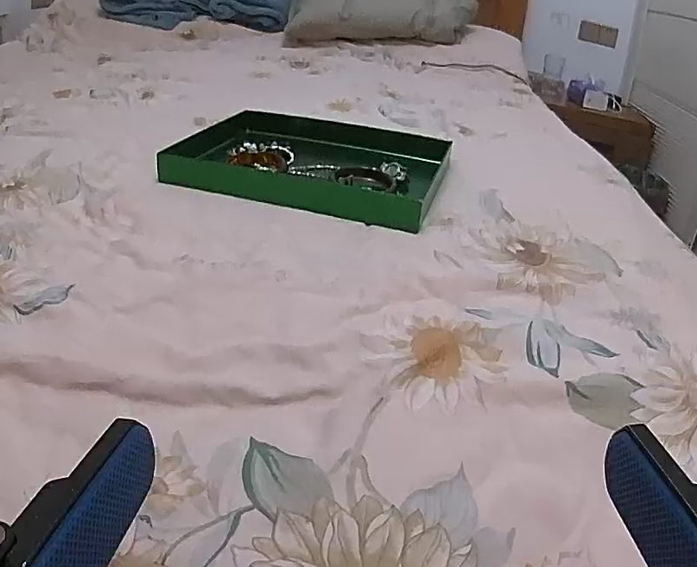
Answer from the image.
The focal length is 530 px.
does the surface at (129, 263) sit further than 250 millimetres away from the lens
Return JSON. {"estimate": true}
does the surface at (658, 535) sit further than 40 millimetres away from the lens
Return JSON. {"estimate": true}
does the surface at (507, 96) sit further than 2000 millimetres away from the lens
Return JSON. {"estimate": false}
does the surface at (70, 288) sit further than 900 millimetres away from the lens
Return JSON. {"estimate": false}
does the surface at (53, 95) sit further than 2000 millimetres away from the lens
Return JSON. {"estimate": false}
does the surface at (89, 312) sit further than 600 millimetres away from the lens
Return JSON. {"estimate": false}
